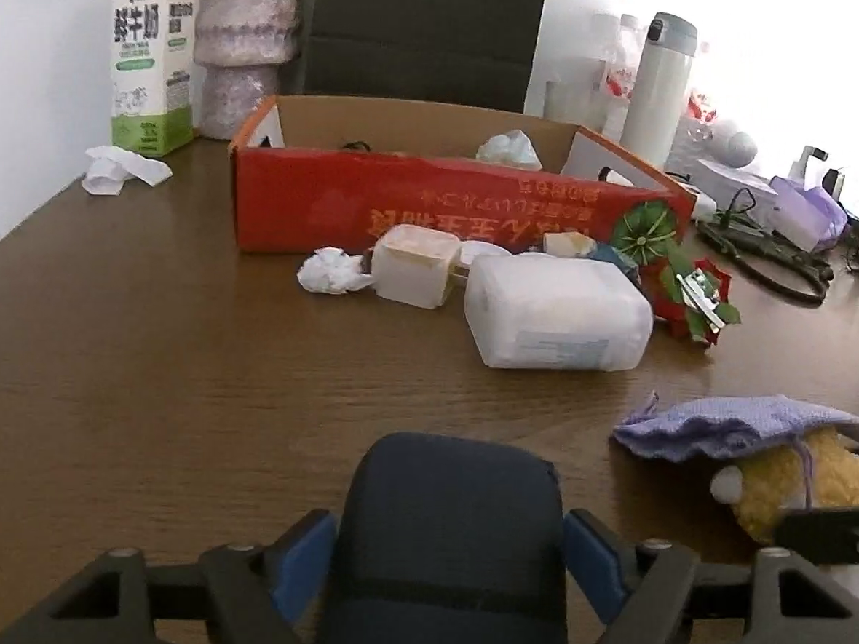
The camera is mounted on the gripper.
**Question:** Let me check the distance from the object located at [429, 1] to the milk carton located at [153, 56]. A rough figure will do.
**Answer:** ~30 centimetres

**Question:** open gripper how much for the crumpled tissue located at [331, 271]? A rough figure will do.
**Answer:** ~3 centimetres

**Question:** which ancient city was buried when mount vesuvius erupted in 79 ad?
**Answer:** pompeii

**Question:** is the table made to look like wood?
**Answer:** yes, it has a brown wood grain

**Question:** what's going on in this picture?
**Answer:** a gripper is reaching over a dark wooden table with a red cardboard box, some white plastic containers, crumpled tissues, a plush toy and other clutter on it.

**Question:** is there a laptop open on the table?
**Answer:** no, there isn't

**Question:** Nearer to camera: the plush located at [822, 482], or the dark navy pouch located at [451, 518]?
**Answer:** The dark navy pouch

